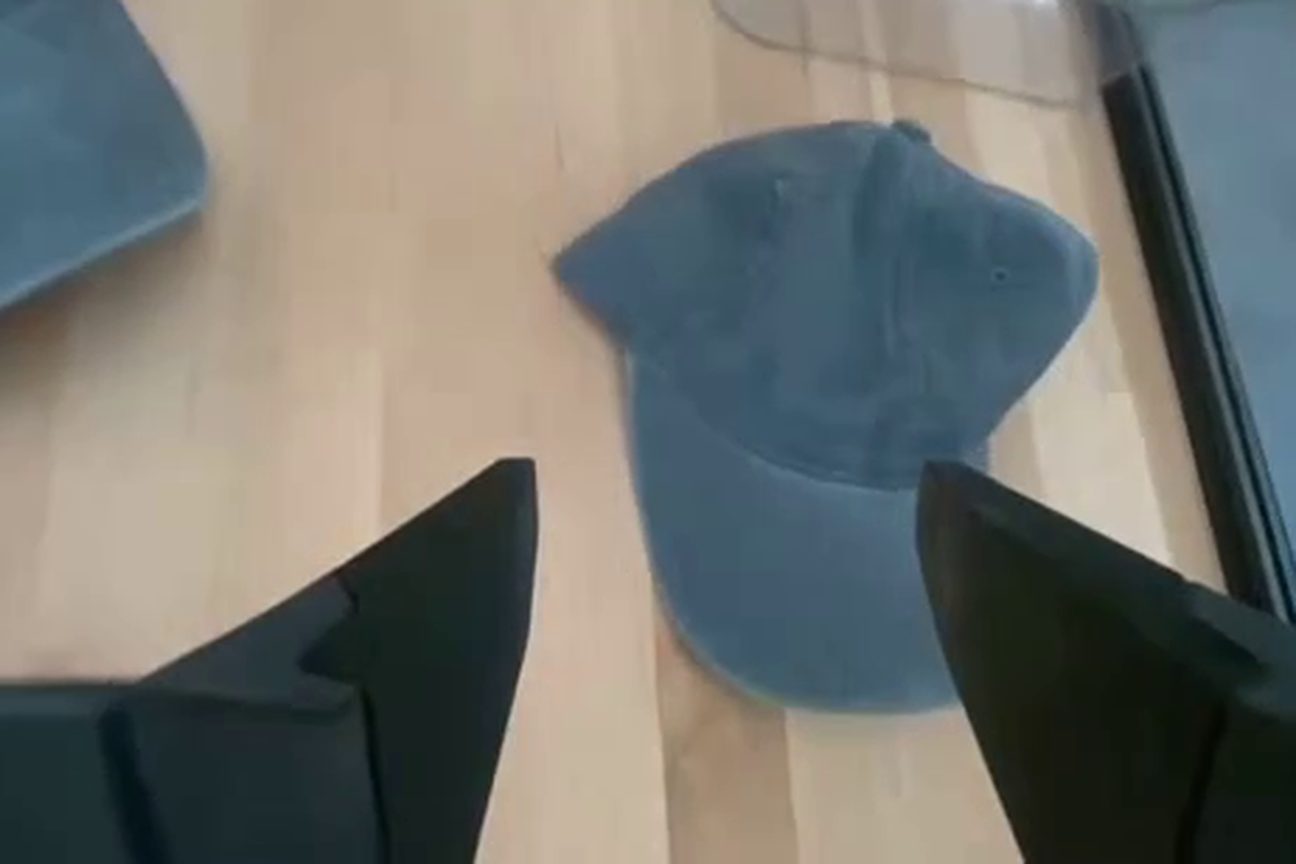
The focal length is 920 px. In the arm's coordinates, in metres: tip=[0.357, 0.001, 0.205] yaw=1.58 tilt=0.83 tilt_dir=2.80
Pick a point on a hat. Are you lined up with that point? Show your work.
Hat: at (840, 293)
Going straight down, the gripper lands at: (450, 662)
Error right in the image: about 0.113 m
Error up in the image: about 0.122 m
Image right, in the arm's axes = (cos(yaw), sin(yaw)) = (cos(1.58), sin(1.58)) = (-0.009, 1.000)
Image up, in the arm's axes = (-sin(yaw), cos(yaw)) = (-1.000, -0.009)
Move = error right * image right + error up * image up = 0.113 * (-0.009, 1.000) + 0.122 * (-1.000, -0.009) = (-0.123, 0.112) m
Goal = tip + move = (0.357, 0.001) + (-0.123, 0.112) = (0.234, 0.113) m
Length of the move = sqrt((-0.123)^2 + 0.112^2) = 0.166 m
Lined up (within 0.02 m)? 0.166 >= 0.02, so no
